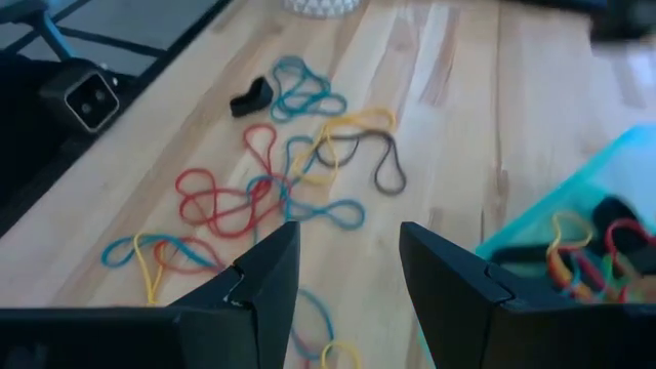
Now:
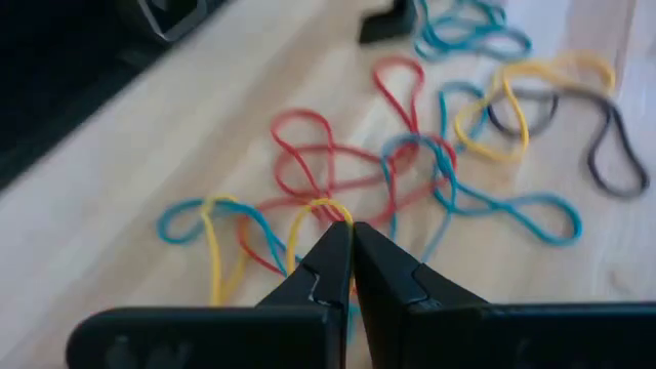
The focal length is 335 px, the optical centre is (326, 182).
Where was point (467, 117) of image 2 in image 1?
[303, 158]
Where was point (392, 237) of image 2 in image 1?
[255, 239]
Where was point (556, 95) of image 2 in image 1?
[359, 136]
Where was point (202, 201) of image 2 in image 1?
[131, 237]
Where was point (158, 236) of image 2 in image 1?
[102, 263]
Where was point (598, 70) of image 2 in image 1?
[387, 115]
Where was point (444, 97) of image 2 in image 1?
[289, 147]
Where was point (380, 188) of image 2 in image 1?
[247, 211]
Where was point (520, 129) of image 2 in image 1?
[333, 162]
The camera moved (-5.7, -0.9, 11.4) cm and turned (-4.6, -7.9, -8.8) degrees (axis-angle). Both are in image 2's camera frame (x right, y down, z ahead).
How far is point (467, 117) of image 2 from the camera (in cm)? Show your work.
In image 1: (303, 158)
Lens distortion: small
Corrected for the turn = (303, 158) rotated by (4.6, 7.9, 8.8) degrees = (355, 131)
Shift in x = 355 − 467 = -112 px
Pixels from centre = 355 − 326 = 29 px
Depth = (focal length × move right − pixels from centre × move ahead) ÷ shift = (335 × (-5.7) − 29 × 11.4) ÷ (-112) = (-1909.5 − 330.6) ÷ (-112) = -2240.1 ÷ (-112) = 20.0 cm
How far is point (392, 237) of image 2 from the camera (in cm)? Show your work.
In image 1: (255, 239)
Lens distortion: small
Corrected for the turn = (255, 239) rotated by (4.6, 7.9, 8.8) degrees = (297, 203)
Shift in x = 297 − 392 = -95 px
Pixels from centre = 297 − 326 = -29 px
Depth = (focal length × move right − pixels from centre × move ahead) ÷ shift = (335 × (-5.7) − (-29) × 11.4) ÷ (-95) = (-1909.5 − (-330.6)) ÷ (-95) = -1578.9 ÷ (-95) = 16.6 cm
